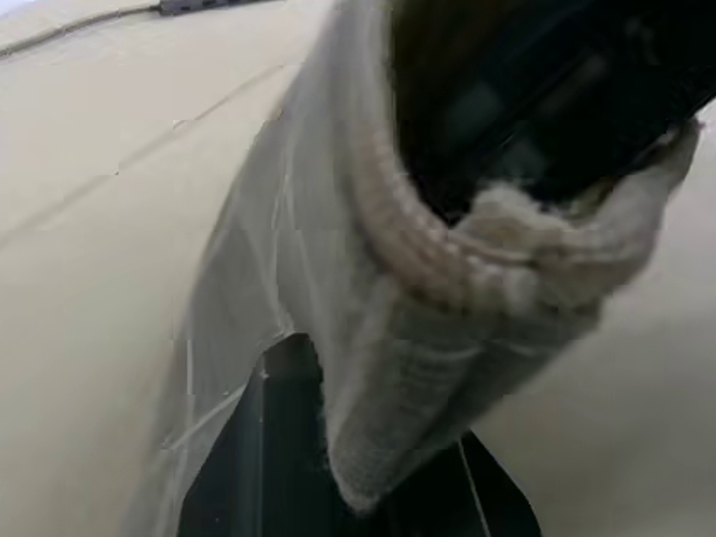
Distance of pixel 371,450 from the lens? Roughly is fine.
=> 0.06 m
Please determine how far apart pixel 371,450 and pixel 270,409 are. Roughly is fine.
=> 0.01 m
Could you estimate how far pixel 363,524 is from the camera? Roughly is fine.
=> 0.06 m
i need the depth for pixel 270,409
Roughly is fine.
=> 0.07 m
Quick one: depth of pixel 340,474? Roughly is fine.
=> 0.06 m
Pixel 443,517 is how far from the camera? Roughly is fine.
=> 0.06 m
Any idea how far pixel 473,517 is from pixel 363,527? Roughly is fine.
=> 0.01 m
